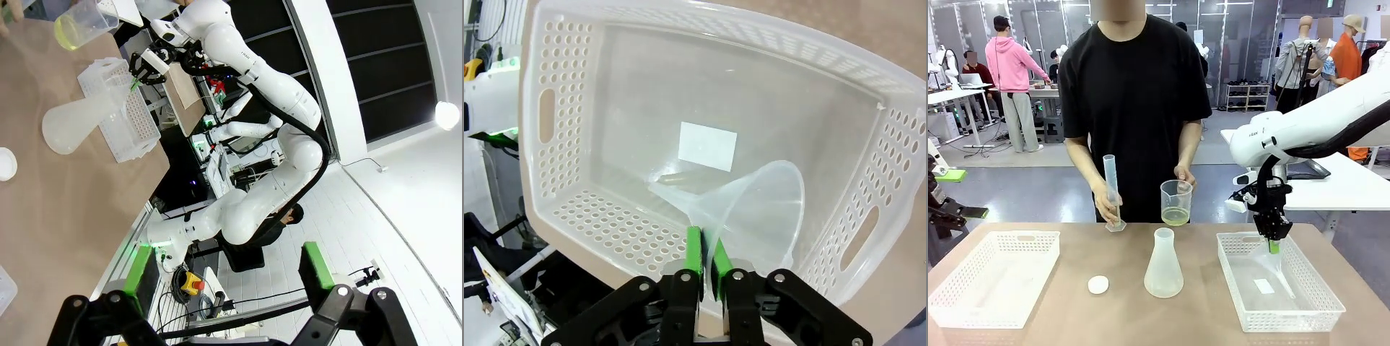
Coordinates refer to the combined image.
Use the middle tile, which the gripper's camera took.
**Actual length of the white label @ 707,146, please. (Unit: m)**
0.050 m

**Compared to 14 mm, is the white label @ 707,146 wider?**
Yes

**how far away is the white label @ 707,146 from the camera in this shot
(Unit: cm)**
22.5 cm

